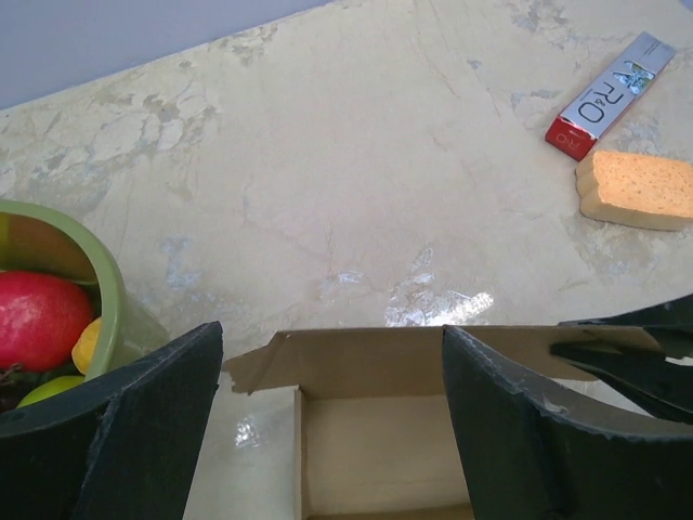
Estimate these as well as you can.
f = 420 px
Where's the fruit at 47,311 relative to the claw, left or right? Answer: left
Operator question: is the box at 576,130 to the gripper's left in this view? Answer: Nope.
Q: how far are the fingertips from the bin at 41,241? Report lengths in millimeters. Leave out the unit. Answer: 224
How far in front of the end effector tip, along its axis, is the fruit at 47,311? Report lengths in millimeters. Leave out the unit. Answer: 87
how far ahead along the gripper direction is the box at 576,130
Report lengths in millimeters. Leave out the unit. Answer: 317
